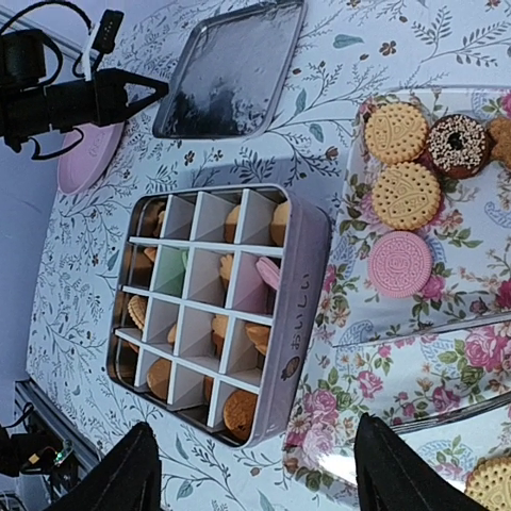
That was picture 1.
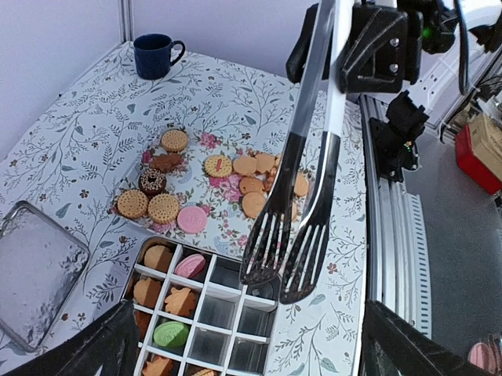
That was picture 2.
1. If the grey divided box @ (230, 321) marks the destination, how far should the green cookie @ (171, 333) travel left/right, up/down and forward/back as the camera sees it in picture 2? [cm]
6.7 cm right, 0.8 cm up, 2.3 cm forward
